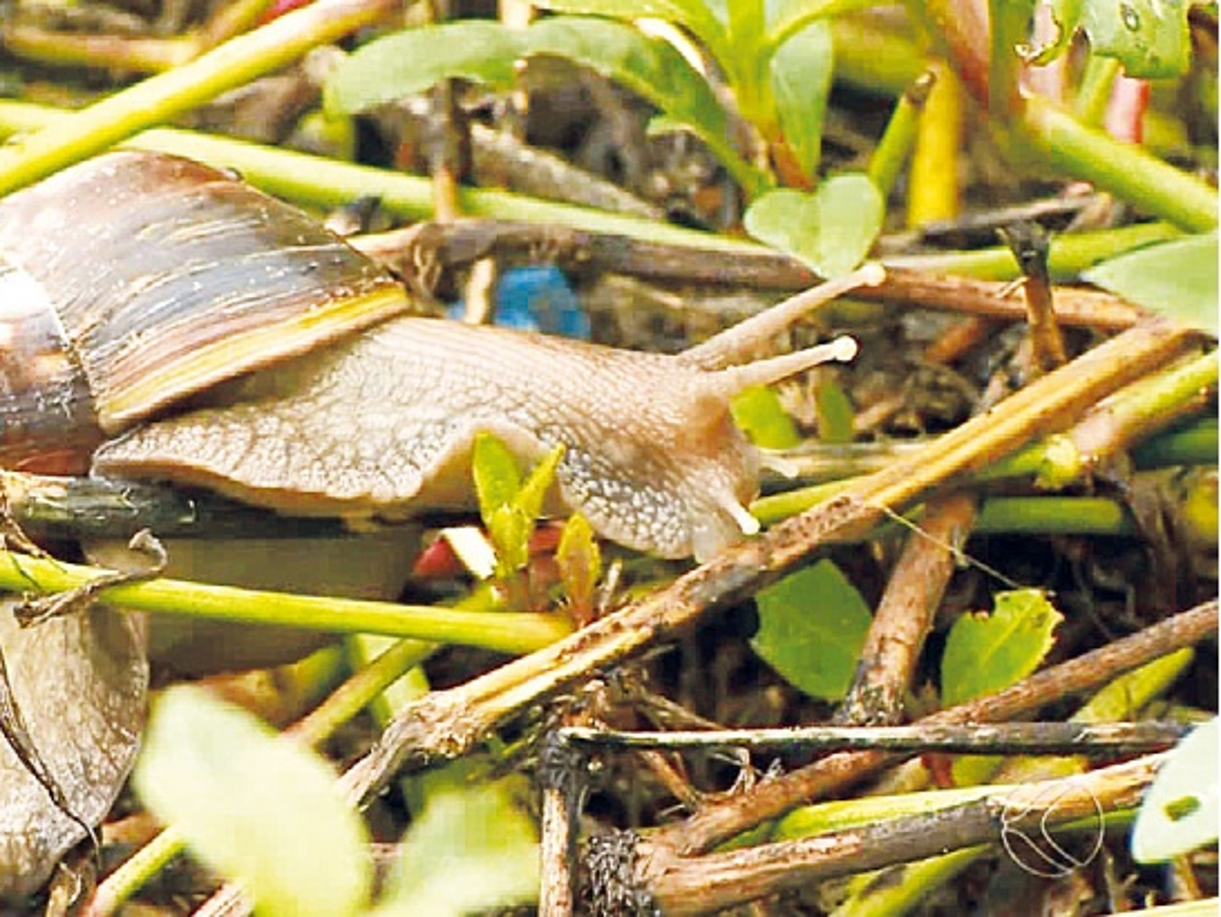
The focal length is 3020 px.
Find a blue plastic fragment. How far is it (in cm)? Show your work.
Location: (535, 303)
Edges: (448, 307), (591, 323)
Size in pixels = √((591 − 448)² + (323 − 307)²) = 144 px
Actual size ≈ 1.8 cm
Depth = focal length × actual size ÷ size in pixels = 3020 × 1.8 ÷ 144 = 37.8 cm
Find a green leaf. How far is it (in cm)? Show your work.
Location: (508, 48)
Edges: (347, 61), (701, 74)
Size in pixels = √((701 − 347)² + (74 − 61)²) = 354 px
Actual size ≈ 4.1 cm
Depth = focal length × actual size ÷ size in pixels = 3020 × 4.1 ÷ 354 = 35.0 cm
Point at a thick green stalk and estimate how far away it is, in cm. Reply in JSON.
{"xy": [52, 578], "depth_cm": 29.4}
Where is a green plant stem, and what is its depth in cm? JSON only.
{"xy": [504, 204], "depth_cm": 38.1}
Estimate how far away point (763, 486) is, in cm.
33.6
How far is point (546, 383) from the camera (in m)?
0.34
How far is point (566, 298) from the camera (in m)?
0.38
